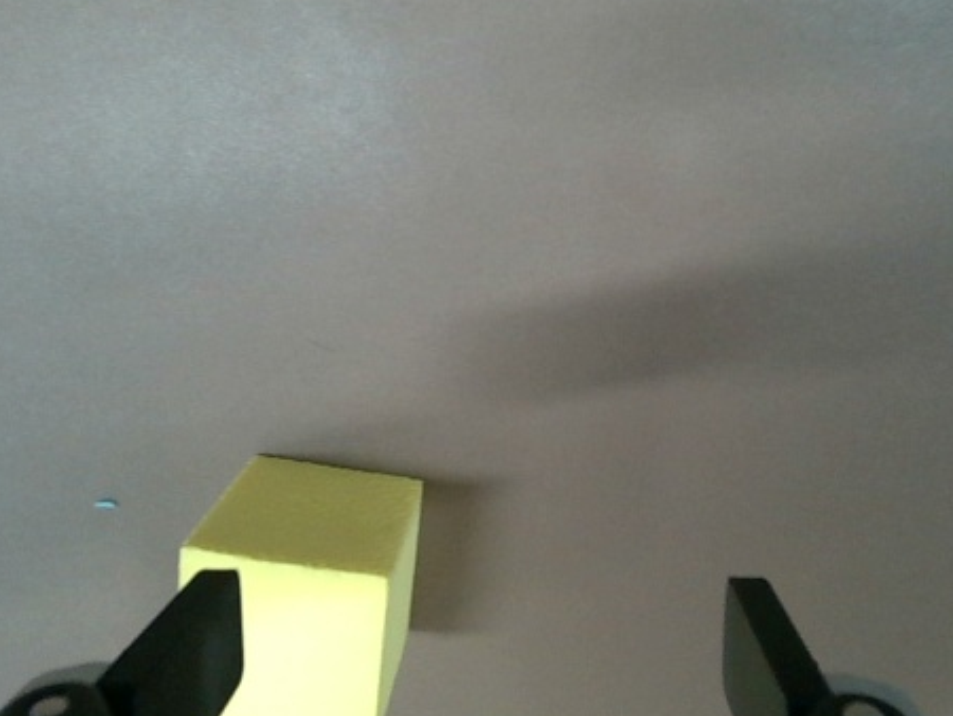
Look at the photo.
In the left-right direction, how far is the yellow cube from the fingers?
left by 2.2 inches
Depth estimate for the yellow cube, please.
about 9.1 inches
